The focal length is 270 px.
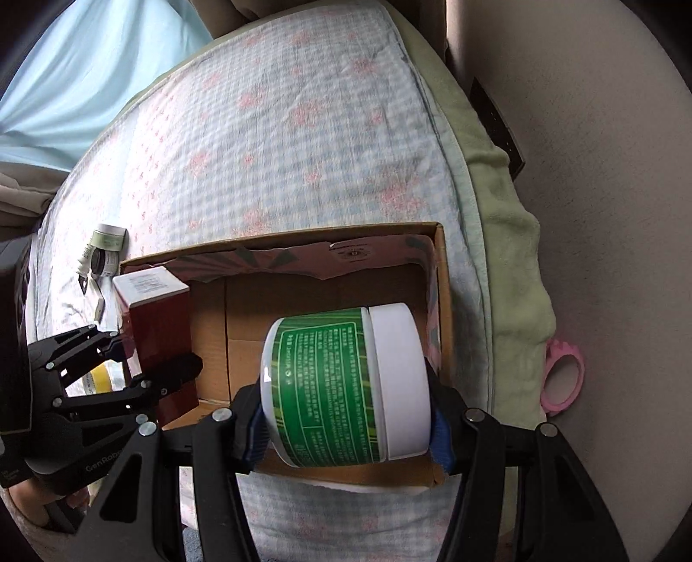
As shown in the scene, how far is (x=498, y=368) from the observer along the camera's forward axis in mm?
210

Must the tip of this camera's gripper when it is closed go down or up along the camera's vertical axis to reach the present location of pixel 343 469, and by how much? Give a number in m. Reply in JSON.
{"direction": "down", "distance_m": 0.080}

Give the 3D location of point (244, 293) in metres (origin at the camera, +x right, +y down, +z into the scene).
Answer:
(-0.103, 0.000, 0.258)

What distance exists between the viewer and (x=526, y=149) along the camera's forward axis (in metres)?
0.322

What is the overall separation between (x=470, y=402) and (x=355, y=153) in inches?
10.39

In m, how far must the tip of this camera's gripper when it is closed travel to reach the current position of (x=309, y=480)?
0.089

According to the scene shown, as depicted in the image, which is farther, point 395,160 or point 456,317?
point 395,160

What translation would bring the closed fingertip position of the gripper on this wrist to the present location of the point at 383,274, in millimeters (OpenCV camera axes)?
(31, -52, 94)

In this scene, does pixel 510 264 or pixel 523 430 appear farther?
pixel 510 264

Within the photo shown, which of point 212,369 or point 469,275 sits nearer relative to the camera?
point 469,275

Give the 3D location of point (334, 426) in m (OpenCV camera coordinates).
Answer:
(-0.004, 0.044, 0.081)

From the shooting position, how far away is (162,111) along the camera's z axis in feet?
1.075

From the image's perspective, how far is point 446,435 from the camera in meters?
0.071

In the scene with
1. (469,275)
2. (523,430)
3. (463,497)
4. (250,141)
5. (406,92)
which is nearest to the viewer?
(463,497)

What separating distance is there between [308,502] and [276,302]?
0.232 m

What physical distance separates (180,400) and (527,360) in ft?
0.968

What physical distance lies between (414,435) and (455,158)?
246mm

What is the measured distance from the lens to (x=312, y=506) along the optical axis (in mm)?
233

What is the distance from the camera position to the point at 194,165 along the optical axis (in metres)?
0.295

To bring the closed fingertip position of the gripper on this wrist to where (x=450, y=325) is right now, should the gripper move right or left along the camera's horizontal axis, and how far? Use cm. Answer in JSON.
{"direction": "right", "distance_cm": 5.1}

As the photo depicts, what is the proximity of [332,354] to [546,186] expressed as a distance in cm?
42.4

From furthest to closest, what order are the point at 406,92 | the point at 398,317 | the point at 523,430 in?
the point at 406,92 > the point at 398,317 > the point at 523,430

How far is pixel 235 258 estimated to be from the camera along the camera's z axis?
0.188 meters

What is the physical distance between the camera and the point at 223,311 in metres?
0.265

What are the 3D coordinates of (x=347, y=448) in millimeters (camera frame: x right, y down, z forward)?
(1, 55, 83)

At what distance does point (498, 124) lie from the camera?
0.379 metres
